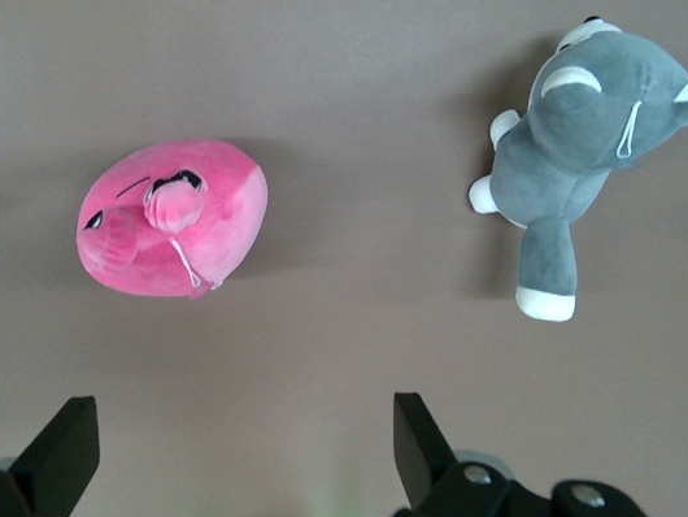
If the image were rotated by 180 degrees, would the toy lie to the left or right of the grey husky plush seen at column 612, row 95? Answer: Right
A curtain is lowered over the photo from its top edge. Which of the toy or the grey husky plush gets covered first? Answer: The grey husky plush
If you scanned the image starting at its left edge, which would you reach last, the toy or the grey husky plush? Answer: The grey husky plush
